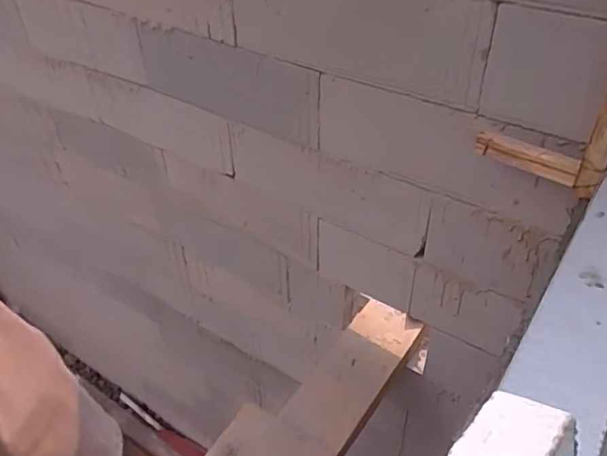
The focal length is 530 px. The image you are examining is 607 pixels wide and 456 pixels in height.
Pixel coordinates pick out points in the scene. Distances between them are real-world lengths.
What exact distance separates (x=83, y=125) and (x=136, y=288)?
2.470 ft

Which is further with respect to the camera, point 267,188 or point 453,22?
point 267,188

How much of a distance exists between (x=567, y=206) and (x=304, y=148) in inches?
23.68

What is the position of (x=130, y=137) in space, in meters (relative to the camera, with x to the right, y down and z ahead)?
(-0.566, -0.295, 1.748)

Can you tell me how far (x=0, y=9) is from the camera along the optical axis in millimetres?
1735

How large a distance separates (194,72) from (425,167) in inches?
26.99

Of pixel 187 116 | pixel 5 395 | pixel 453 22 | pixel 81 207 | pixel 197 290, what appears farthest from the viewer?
pixel 81 207

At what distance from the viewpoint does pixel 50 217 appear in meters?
2.408

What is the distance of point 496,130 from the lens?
987 mm

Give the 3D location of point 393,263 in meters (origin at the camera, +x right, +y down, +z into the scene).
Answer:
(0.229, 0.089, 1.332)

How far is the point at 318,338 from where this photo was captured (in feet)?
5.563

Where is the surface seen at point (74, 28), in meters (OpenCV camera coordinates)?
(-0.695, -0.604, 1.627)

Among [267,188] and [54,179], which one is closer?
[267,188]

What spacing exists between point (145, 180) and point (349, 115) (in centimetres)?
91.6

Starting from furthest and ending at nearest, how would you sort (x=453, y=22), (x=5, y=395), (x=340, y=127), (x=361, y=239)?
(x=361, y=239), (x=340, y=127), (x=453, y=22), (x=5, y=395)

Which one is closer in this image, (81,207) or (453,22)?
(453,22)

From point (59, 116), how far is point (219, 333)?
99.7 centimetres

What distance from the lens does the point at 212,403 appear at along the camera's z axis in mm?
2405

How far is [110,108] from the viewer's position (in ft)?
5.724

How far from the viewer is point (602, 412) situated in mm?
504

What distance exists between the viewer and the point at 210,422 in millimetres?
2530

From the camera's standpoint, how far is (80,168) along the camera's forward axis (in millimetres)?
2097

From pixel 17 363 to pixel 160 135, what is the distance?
116.0 centimetres
